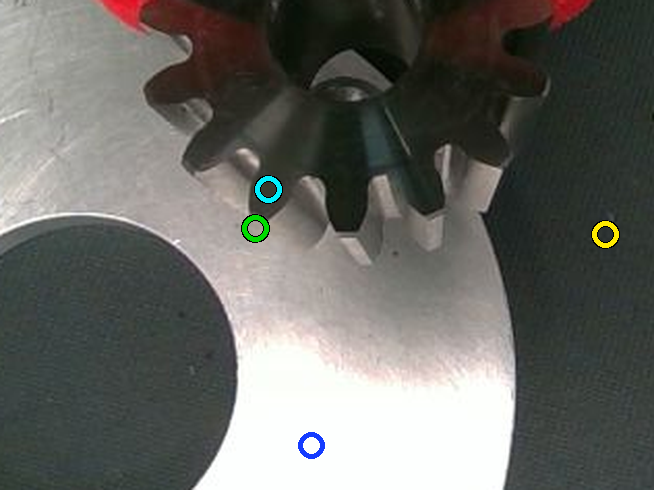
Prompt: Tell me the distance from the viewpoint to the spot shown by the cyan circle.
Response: ~3 in.

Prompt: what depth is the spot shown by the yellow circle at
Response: ~5 in.

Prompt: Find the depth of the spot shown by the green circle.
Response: ~5 in.

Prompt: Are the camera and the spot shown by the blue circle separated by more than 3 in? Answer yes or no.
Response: Yes.

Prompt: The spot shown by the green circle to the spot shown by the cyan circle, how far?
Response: ~2 in.

